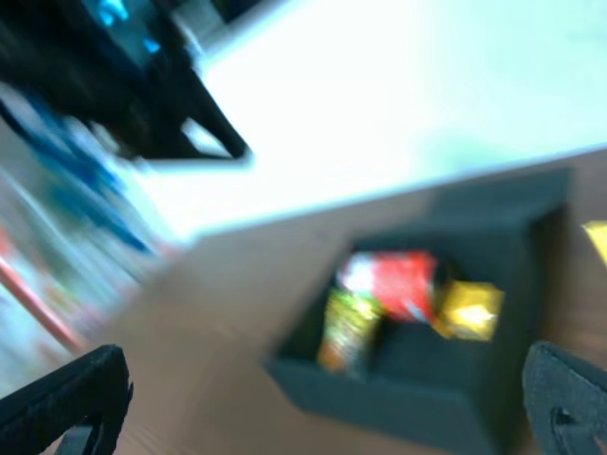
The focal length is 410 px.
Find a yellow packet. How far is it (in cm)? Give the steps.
Position in the image: (465, 321)
Edge pixels: (461, 338), (473, 284)
Size in the image = √((473 − 461)² + (338 − 284)²) = 55 px
Real size ≈ 5.3 cm
Distance = focal length × real size / size in the image = 410 × 5.3 / 55 = 39.5 cm
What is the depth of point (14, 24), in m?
0.238
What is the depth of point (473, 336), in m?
0.374
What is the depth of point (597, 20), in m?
0.484
